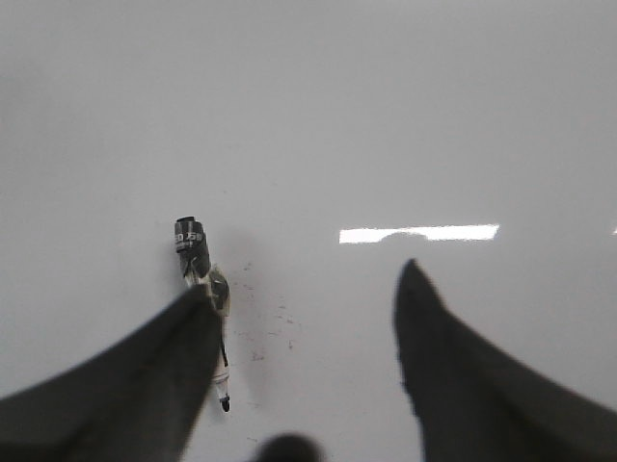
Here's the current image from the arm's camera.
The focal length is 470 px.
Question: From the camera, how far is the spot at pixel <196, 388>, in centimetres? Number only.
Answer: 10.6

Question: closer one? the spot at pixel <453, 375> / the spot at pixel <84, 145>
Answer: spot at pixel <453, 375>

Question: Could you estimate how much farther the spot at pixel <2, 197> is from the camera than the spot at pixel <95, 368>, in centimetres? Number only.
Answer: 28.4

